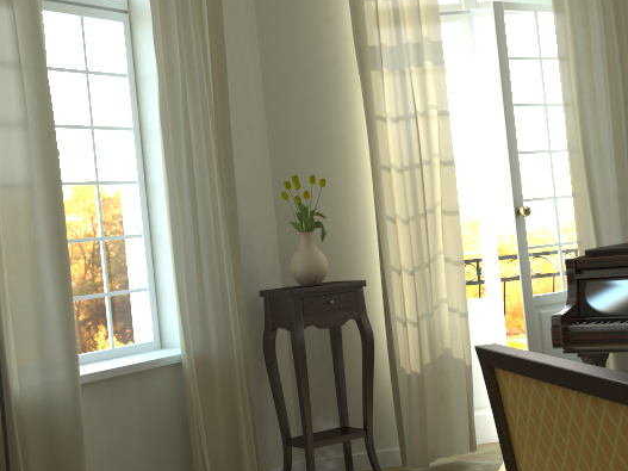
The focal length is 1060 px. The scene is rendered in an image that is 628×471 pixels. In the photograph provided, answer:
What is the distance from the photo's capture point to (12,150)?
440 centimetres

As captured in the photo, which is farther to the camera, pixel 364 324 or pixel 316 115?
pixel 316 115

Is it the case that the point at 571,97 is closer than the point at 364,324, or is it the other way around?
the point at 364,324

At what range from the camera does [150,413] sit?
5.18m

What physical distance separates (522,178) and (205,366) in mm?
2366

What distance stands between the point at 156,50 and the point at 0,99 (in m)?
1.01

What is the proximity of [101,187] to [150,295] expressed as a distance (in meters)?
0.65

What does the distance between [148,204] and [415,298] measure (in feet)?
5.26

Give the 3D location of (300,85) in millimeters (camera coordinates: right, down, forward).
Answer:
(-78, -881, 6191)

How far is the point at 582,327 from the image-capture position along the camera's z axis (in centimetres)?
497

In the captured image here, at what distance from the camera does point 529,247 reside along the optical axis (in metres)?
6.47

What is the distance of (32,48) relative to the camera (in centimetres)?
447

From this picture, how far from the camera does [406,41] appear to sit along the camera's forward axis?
20.2ft

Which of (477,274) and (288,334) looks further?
(477,274)

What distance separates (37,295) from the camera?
439cm

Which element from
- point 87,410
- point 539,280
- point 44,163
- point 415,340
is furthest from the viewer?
point 539,280

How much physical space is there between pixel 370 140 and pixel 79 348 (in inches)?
80.4

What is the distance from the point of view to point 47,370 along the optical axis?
4384 mm

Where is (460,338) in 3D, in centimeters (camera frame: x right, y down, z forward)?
(85, 59, 616)

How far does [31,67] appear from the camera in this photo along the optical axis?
447 centimetres

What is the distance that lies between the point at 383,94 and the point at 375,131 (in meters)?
0.22

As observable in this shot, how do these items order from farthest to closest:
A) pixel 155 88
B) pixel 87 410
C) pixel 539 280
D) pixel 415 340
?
1. pixel 539 280
2. pixel 415 340
3. pixel 155 88
4. pixel 87 410

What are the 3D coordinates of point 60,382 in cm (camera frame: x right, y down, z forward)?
(-106, 61, 439)
